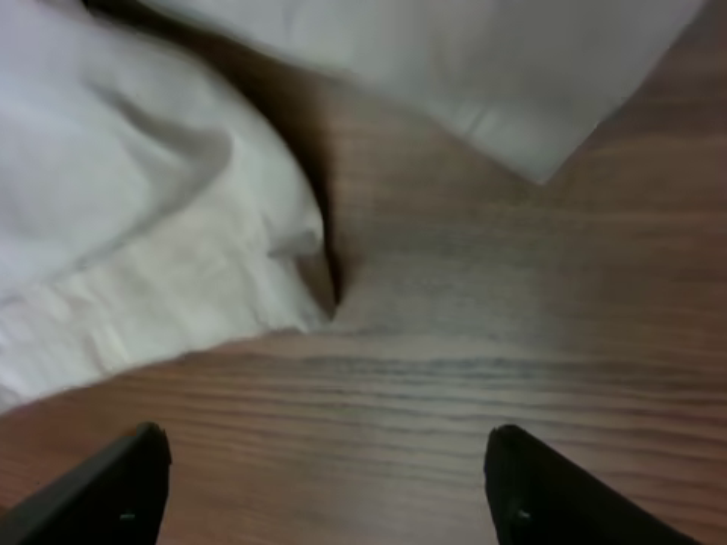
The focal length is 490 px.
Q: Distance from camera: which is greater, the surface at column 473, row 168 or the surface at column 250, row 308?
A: the surface at column 250, row 308
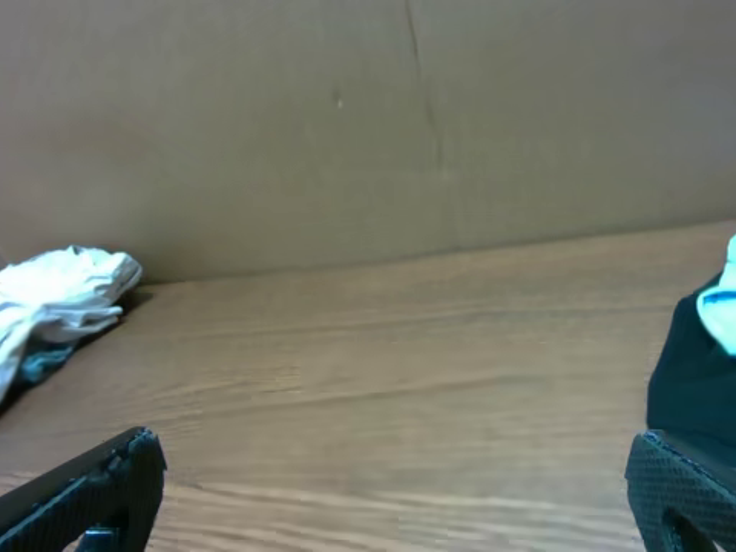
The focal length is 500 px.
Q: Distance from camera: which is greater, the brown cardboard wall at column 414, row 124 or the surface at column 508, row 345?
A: the brown cardboard wall at column 414, row 124
